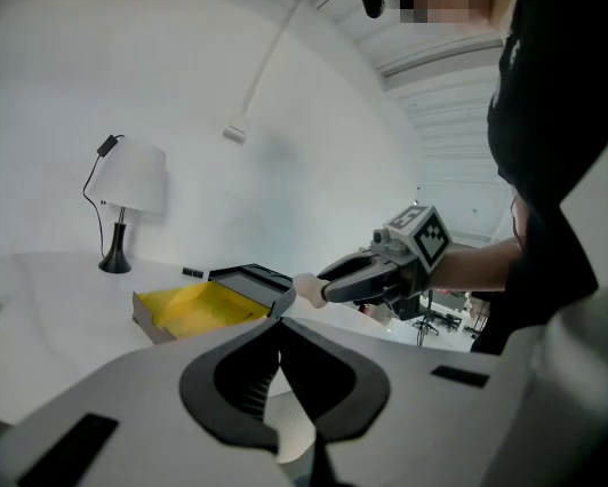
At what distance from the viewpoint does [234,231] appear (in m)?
0.67

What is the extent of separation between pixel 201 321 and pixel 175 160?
54.4cm

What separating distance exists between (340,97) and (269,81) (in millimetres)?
512

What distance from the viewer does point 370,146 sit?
115.6 cm

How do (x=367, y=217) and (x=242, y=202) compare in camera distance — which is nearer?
(x=242, y=202)

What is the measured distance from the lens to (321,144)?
0.86m

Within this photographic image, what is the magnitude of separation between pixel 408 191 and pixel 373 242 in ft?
6.11

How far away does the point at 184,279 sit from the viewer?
0.47m

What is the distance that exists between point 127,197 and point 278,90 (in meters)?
0.78

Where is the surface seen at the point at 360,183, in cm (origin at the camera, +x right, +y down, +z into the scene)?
(39.5, -40.7, 113.5)

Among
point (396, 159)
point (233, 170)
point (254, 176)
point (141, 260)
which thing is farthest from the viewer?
point (396, 159)

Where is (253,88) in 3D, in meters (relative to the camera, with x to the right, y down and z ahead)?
(-0.201, -0.678, 0.566)

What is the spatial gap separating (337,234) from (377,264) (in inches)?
33.66

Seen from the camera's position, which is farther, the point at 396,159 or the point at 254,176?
the point at 396,159

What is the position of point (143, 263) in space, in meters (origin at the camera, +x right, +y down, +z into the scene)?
(-0.539, 0.077, 0.437)

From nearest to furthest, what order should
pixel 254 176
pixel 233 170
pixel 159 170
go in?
1. pixel 159 170
2. pixel 233 170
3. pixel 254 176

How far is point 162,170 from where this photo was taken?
1.163ft

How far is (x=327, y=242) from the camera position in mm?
1031

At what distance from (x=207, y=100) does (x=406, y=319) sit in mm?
876

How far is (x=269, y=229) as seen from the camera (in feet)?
2.52

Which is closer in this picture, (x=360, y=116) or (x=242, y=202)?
(x=242, y=202)

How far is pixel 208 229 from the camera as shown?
0.60m

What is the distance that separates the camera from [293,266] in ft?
2.96
